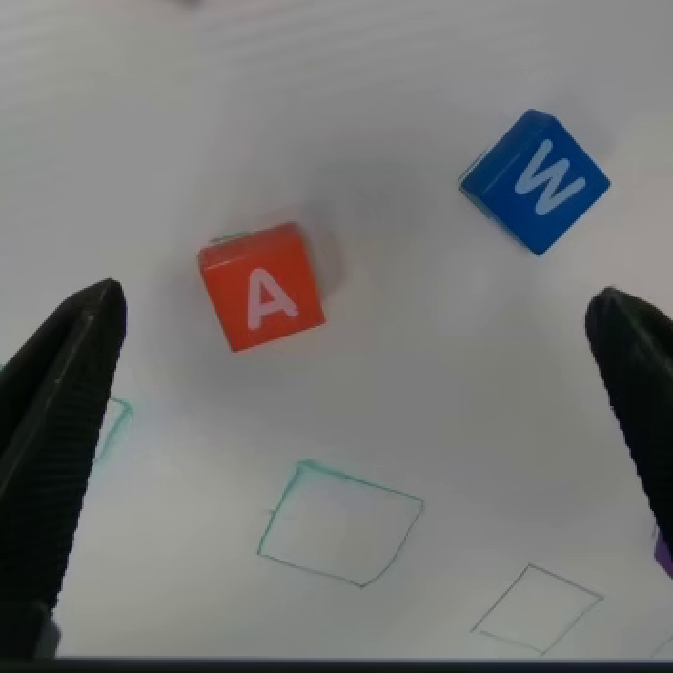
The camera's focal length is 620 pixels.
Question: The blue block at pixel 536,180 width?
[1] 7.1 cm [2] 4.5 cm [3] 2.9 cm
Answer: [3]

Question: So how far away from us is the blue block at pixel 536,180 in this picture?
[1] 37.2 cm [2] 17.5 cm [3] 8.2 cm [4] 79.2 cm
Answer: [2]

